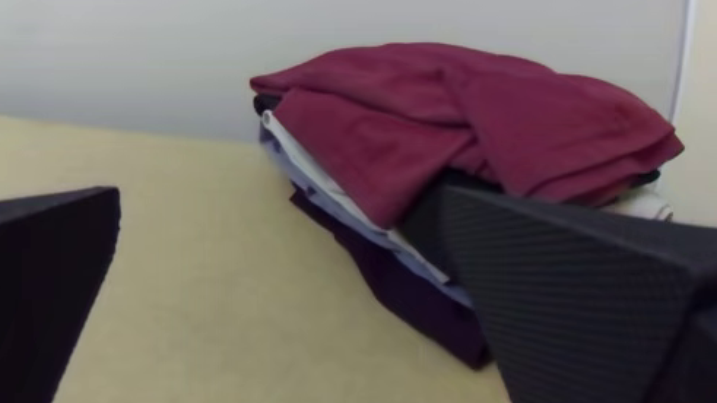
Seen from the camera, pixel 361,117 lies at a depth of 345 millimeters.
Pixel 365,48 sits 444 millimeters from the camera.
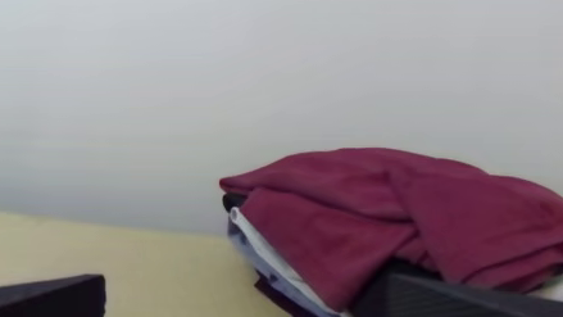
Seen from the camera, pixel 539,12 lies at a depth of 586 millimeters.
Pixel 332,200 sits 352 millimeters from the camera.
